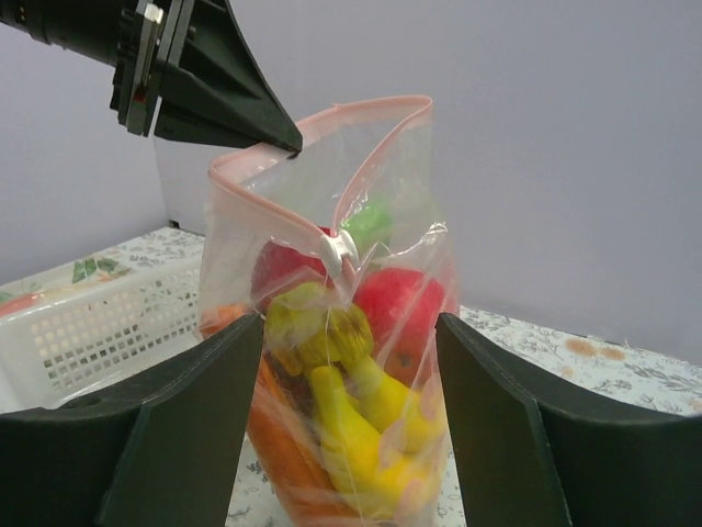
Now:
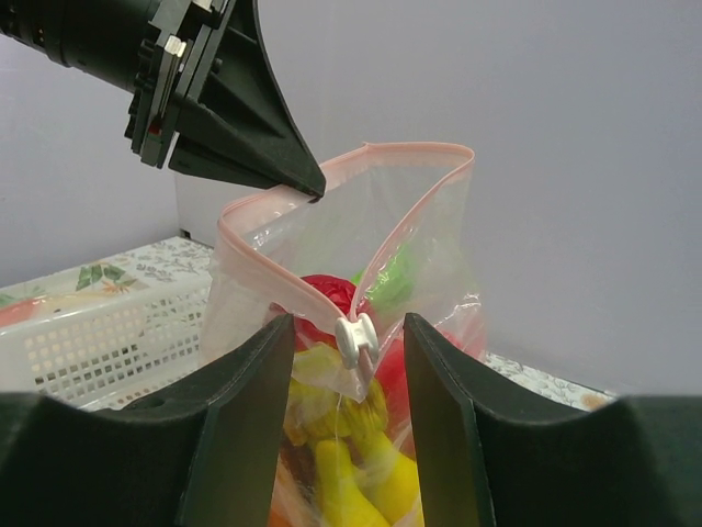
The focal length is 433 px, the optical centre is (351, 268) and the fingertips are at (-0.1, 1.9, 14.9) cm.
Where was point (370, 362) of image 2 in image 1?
[352, 268]
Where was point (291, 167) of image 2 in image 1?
[269, 125]
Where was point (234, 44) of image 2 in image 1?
[205, 13]
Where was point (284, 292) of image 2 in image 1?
[272, 224]
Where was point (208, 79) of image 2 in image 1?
[186, 45]
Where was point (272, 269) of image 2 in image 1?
[261, 204]
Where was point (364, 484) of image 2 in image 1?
[354, 399]
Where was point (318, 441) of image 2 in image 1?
[313, 369]
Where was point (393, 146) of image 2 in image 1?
[359, 105]
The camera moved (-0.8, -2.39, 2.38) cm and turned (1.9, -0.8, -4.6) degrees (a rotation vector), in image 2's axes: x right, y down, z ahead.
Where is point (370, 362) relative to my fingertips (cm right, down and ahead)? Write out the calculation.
In image 1: (352, 268)
Lens distortion: small
With the camera's turn undone = (352, 268) rotated by (-1.9, 0.8, 4.6) degrees = (357, 283)
Shift in y = 283 - 362 = -79 px
Pixels from centre = 283 - 268 = 15 px
Depth = (focal length · move down - pixels from centre · move ahead) / shift = (433 · (-2.39) - 15 · 2.38) / (-79) = (-1034.87 - 35.7) / (-79) = -1070.57 / (-79) = 13.6 cm
Right of the camera = (x - centre x) · depth / focal length = (370 - 351) · 13.6 / 433 = 0.6 cm
Down from the camera = (y - centre y) · depth / focal length = (362 - 268) · 13.6 / 433 = 3.0 cm
From the fingertips = (right, down, depth) - fingertips = (0.6, 3.0, 13.6) - (-0.1, 1.9, 14.9) = (0.7, 1.1, -1.3) cm
If I closed now, would that point be between the fingertips? yes
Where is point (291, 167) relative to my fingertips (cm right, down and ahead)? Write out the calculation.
In image 1: (269, 125)
Lens distortion: small
With the camera's turn undone = (269, 125) rotated by (-1.9, 0.8, 4.6) degrees = (287, 135)
Shift in y = 135 - 167 = -32 px
Pixels from centre = 135 - 268 = -133 px
Depth = (focal length · move down - pixels from centre · move ahead) / shift = (433 · (-2.39) - (-133) · 2.38) / (-32) = (-1034.87 - (-316.54)) / (-32) = -718.33 / (-32) = 22.4 cm
Right of the camera = (x - centre x) · depth / focal length = (291 - 351) · 22.4 / 433 = -3.1 cm
Down from the camera = (y - centre y) · depth / focal length = (167 - 268) · 22.4 / 433 = -5.2 cm
From the fingertips = (right, down, depth) - fingertips = (-3.1, -5.2, 22.4) - (-0.1, 1.9, 14.9) = (-3.0, -7.1, 7.5) cm
If I closed now, would that point be between the fingertips? no
